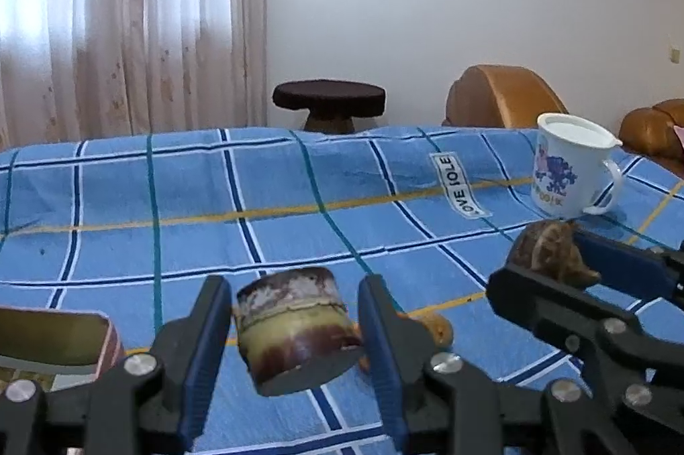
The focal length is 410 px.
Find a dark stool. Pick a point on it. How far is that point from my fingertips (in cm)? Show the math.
Where the fingertips would meet: pixel (292, 289), depth ≈ 13.1 cm
Dark stool: pixel (328, 100), depth ≈ 205.7 cm
Ahead = object depth - fingertip depth = 205.7 - 13.1 = 192.6 cm
Right of the fingertips ≈ 17.9 cm
Down from the fingertips ≈ -45.7 cm
Distance = sqrt(ahead^2 + right^2 + down^2) = sqrt(192.6^2 + 17.9^2 + (-45.7)^2) = 198.8 cm
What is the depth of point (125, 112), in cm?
135.5
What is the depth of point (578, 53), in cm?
204.7
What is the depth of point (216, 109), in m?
2.111
